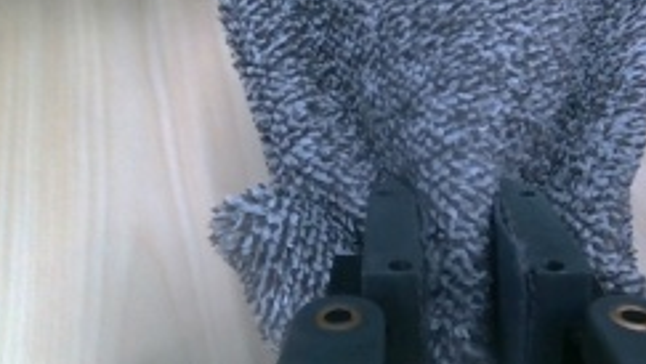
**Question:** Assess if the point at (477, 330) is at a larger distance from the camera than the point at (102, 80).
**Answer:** nope

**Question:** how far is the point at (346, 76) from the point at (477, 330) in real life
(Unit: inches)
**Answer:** 2.0

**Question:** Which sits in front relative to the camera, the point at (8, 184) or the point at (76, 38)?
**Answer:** point at (8, 184)

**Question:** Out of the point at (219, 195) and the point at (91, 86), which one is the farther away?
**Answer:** point at (91, 86)

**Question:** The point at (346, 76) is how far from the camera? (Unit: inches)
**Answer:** 4.1

